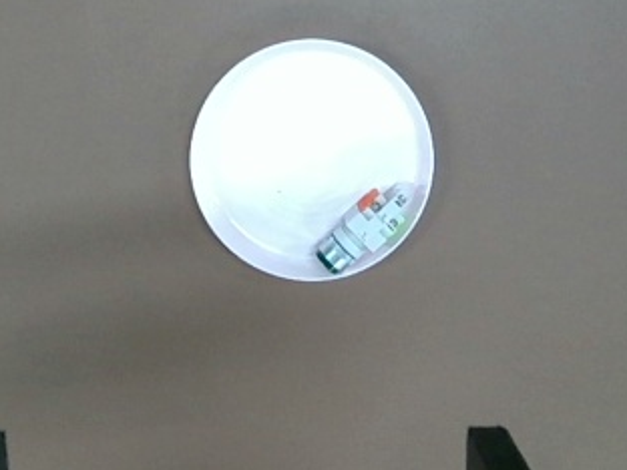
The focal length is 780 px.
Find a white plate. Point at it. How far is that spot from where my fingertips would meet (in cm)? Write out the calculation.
Where the fingertips would meet: at (238, 443), depth: about 16.4 cm
White plate: at (310, 125), depth: about 60.4 cm
Ahead = object depth - fingertip depth = 60.4 - 16.4 = 44.0 cm
Right of the fingertips: about 2.7 cm
Down from the fingertips: about -8.6 cm
Straight-line distance = sqrt(ahead^2 + right^2 + down^2) = sqrt(44.0^2 + 2.7^2 + (-8.6)^2) = 44.9 cm
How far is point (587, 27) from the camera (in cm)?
59.4
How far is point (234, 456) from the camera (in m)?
0.639
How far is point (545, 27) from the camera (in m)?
0.595
